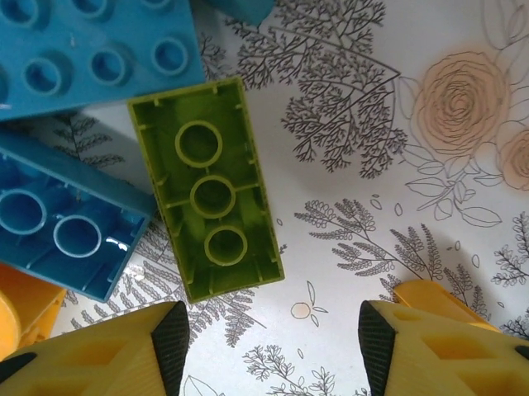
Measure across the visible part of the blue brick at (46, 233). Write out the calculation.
Actual size ≈ 3.7 cm
Edge pixels: (28, 273), (81, 161)
Size in the image = √((81 − 28)² + (273 − 161)²) = 124 px
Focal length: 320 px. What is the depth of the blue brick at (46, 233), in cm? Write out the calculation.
Distance from the camera = focal length × actual size / size in the image = 320 × 3.7 / 124 = 9.5 cm
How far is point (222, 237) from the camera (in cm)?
10.8
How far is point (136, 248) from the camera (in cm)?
11.8
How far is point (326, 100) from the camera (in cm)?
11.5
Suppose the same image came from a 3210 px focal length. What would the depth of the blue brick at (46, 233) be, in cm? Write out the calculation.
Distance from the camera = focal length × actual size / size in the image = 3210 × 3.7 / 124 = 95.8 cm
